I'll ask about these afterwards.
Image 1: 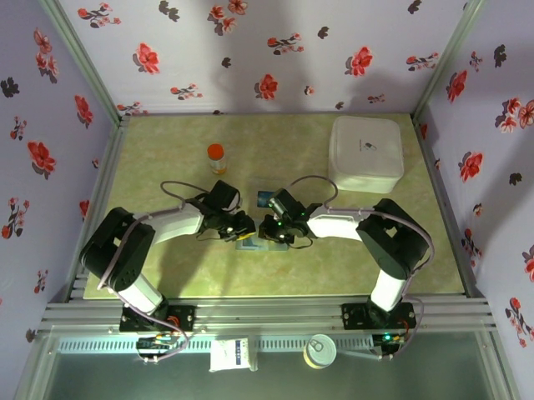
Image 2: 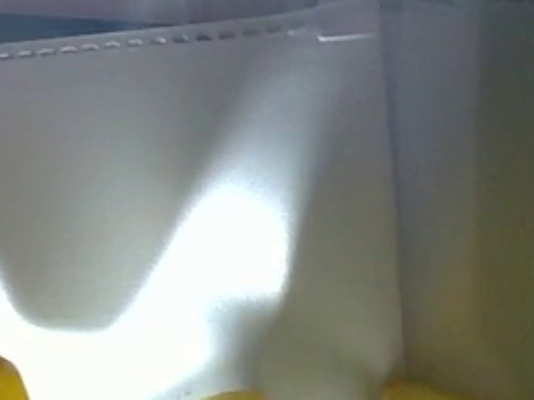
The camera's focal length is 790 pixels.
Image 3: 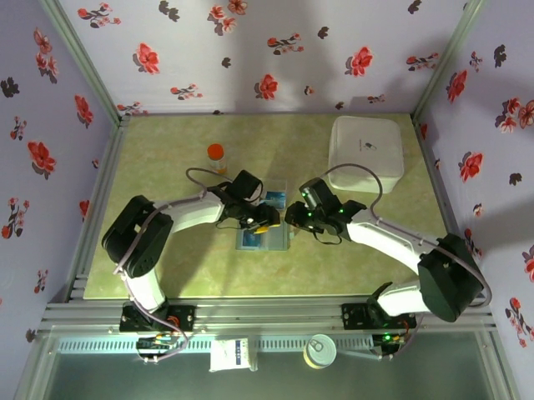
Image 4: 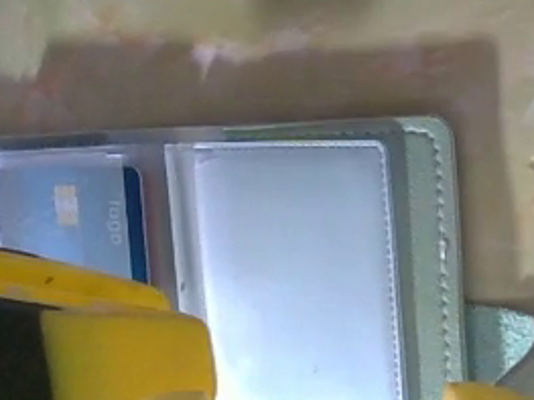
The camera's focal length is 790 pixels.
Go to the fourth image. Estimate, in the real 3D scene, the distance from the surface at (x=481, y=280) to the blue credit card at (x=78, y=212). About 10.9 centimeters
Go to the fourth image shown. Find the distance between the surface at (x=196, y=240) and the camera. About 20.1 centimeters
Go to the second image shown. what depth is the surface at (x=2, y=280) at About 10.3 centimeters
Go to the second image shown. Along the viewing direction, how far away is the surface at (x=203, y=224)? About 9.5 centimeters
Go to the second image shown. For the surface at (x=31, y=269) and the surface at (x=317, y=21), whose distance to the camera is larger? The surface at (x=31, y=269)
